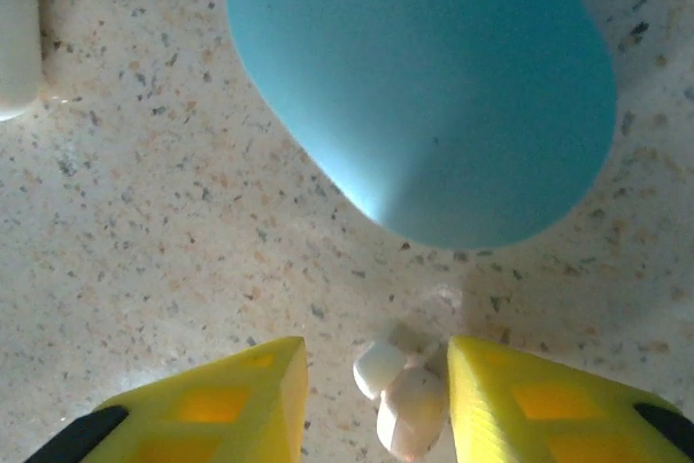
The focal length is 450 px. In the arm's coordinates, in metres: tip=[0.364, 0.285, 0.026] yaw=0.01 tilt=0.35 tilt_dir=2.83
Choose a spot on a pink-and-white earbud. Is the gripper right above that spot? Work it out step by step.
Pink-and-white earbud: pixel (411, 406)
Going straight down, the gripper lands at: (394, 321)
Gap right in the image ≈ 0.007 m
Gap up in the image ≈ -0.014 m
Image right, in the arm's axes = (cos(yaw), sin(yaw)) = (cos(0.01), sin(0.01)) = (1.000, 0.010)
Image up, in the arm's axes = (-sin(yaw), cos(yaw)) = (-0.010, 1.000)
Move = gap right * image right + gap up * image up = 0.007 * (1.000, 0.010) + (-0.014) * (-0.010, 1.000) = (0.007, -0.014) m
New position = tip + move = (0.364, 0.285) + (0.007, -0.014) = (0.371, 0.271) m
Distance to move = sqrt(0.007^2 + (-0.014)^2) = 0.016 m
Lined up (within 0.02 m)? 0.016 < 0.02, so yes
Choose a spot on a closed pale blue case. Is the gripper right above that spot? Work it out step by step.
Closed pale blue case: pixel (425, 71)
Going straight down, the gripper lands at: (394, 321)
Gap right in the image ≈ 0.008 m
Gap up in the image ≈ 0.057 m
Image right, in the arm's axes = (cos(yaw), sin(yaw)) = (cos(0.01), sin(0.01)) = (1.000, 0.010)
Image up, in the arm's axes = (-sin(yaw), cos(yaw)) = (-0.010, 1.000)
Move = gap right * image right + gap up * image up = 0.008 * (1.000, 0.010) + 0.057 * (-0.010, 1.000) = (0.007, 0.057) m
New position = tip + move = (0.364, 0.285) + (0.007, 0.057) = (0.371, 0.342) m
Distance to move = sqrt(0.007^2 + 0.057^2) = 0.057 m
Lined up (within 0.02 m)? 0.057 >= 0.02, so no
